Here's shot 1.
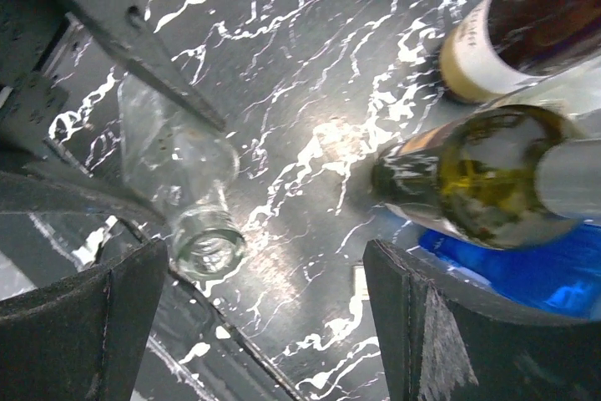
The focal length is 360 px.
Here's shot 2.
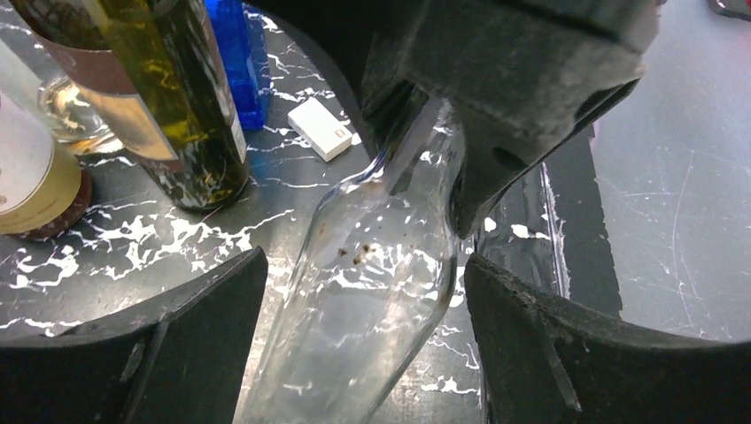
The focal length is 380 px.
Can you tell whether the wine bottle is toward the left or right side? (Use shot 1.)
Right.

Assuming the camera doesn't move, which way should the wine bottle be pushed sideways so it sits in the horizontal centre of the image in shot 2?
Right.

